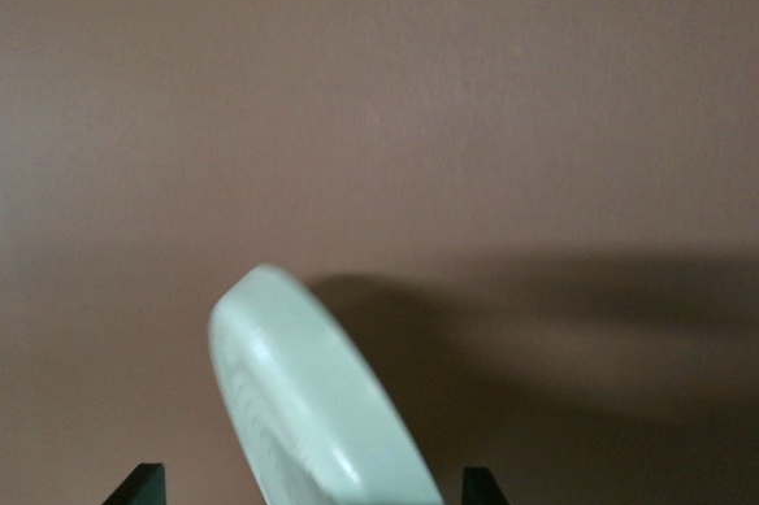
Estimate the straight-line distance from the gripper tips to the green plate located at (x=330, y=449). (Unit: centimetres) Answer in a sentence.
The green plate located at (x=330, y=449) lies roughly 4.3 centimetres from the fingertips.

